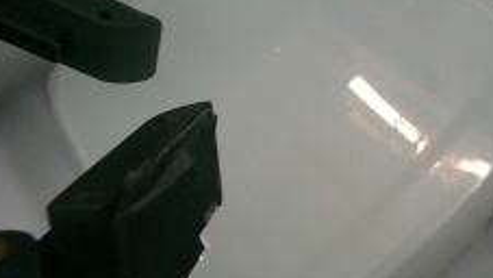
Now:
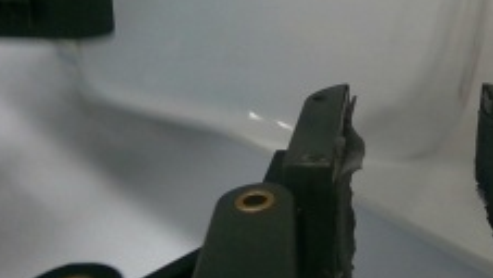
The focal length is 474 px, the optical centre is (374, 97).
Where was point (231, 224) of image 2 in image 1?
on the gripper
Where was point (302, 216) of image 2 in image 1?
on the gripper
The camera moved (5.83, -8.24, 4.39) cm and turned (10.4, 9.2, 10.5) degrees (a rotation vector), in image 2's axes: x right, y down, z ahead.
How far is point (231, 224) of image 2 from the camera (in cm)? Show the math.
Same point in image 1: it moves with the camera, so can't triangulate
Depth by eye: about 6.5 cm
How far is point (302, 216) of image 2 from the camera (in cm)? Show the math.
Same point in image 1: it moves with the camera, so can't triangulate
Depth by eye: about 7.3 cm
